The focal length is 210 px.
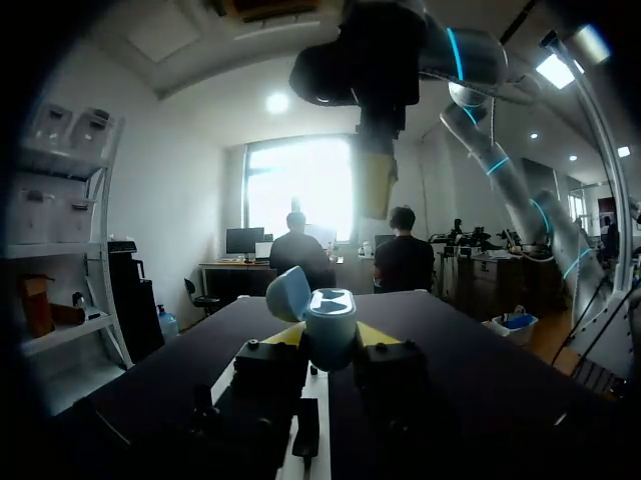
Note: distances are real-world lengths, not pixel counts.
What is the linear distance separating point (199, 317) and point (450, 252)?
3089 millimetres

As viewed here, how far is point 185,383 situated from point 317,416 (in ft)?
0.682

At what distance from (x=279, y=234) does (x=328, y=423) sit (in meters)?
2.812

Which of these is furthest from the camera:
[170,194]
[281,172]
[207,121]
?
[281,172]

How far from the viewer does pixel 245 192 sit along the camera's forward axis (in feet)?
9.430

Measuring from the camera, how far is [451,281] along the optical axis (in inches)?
82.65

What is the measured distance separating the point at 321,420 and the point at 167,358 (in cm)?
29.5

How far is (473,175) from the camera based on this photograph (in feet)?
7.638

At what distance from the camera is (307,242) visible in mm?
1820

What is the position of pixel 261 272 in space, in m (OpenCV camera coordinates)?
(-0.855, 0.351, 2.550)

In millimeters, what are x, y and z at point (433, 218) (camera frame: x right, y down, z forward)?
(1540, -391, 2864)

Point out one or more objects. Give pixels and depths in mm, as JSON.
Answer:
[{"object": "case", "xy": [330, 322], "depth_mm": 97}]

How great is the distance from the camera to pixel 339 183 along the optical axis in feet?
9.257

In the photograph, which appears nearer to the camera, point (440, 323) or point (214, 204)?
point (440, 323)

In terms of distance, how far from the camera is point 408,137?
281.6 cm

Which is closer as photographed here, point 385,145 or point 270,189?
point 385,145

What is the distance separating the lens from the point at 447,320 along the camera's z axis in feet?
1.364

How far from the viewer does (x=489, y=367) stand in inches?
8.16
